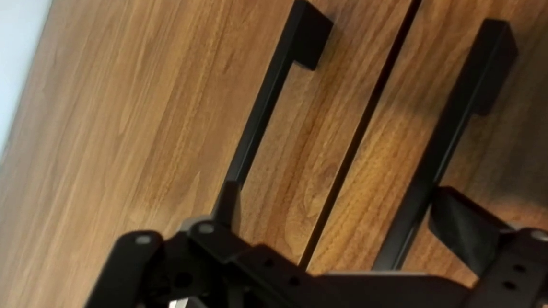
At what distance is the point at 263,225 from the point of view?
23.7 centimetres

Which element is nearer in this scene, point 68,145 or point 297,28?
point 297,28

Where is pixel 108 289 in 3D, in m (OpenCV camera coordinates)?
(-0.041, 0.033, 0.086)

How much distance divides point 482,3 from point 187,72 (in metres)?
0.227

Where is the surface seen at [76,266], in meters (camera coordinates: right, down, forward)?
(-0.215, 0.122, 0.378)

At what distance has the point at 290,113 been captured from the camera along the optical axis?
0.239 m

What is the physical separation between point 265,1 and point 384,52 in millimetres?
112

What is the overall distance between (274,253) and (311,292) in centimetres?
1.8

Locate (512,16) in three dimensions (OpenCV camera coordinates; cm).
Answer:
(11.3, -6.5, 16.9)

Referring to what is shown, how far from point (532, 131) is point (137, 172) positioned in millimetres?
305

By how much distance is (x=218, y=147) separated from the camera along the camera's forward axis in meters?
0.274

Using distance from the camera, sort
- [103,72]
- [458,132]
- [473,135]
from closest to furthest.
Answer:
[458,132], [473,135], [103,72]

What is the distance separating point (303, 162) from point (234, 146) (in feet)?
0.205

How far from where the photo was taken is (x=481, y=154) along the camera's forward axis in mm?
169

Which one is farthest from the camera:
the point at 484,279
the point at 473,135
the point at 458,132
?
the point at 473,135

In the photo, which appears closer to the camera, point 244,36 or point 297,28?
point 297,28

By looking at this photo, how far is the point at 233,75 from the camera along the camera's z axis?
27.8 centimetres

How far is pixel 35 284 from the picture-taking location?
0.433m

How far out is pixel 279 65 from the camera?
20.8cm

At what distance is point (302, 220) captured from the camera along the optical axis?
21.9 centimetres

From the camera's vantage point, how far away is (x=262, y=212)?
0.784ft

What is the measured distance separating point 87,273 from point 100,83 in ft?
0.706

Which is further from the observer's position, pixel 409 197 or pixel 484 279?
pixel 409 197
